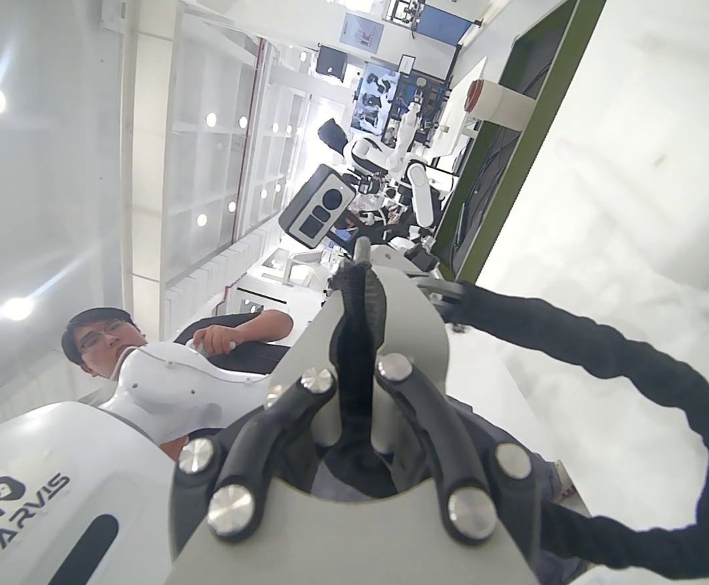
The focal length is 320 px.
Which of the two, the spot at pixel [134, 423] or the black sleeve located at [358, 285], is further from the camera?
the spot at pixel [134, 423]

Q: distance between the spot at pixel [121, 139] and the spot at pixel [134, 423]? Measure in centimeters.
approx. 444.9 centimeters

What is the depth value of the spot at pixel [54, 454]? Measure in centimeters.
approx. 25.2 centimeters

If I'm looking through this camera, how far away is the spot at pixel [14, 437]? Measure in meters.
approx. 0.260 meters

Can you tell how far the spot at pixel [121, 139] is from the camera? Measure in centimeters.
approx. 357.1 centimeters

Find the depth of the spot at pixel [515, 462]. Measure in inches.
approx. 2.6 inches

